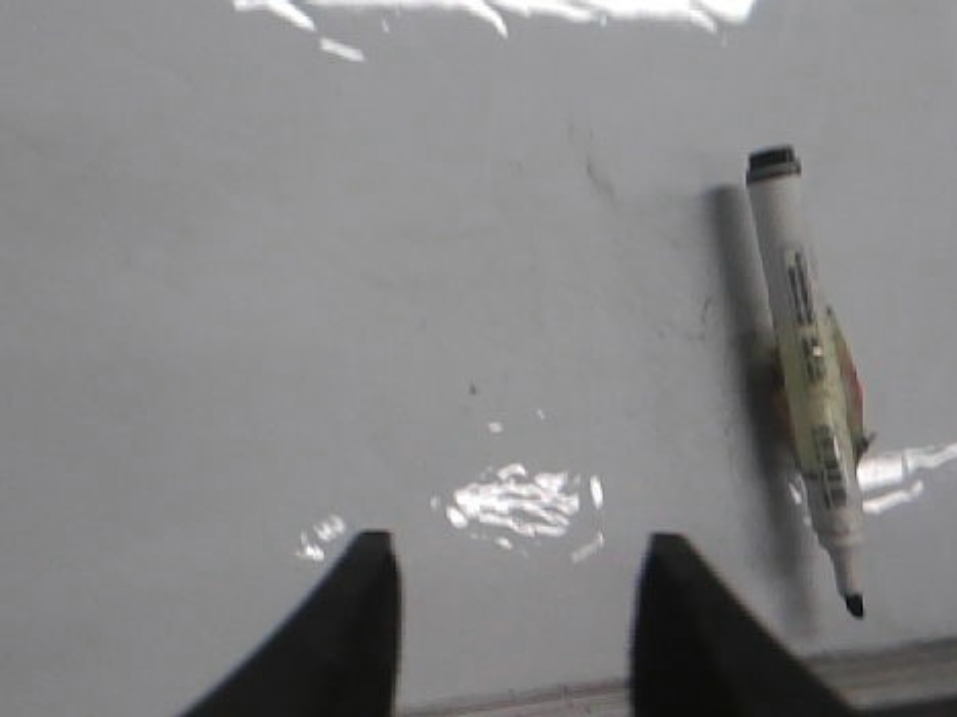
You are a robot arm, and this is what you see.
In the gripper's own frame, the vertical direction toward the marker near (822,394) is down.
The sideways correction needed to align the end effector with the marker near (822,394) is 85 millimetres to the right.
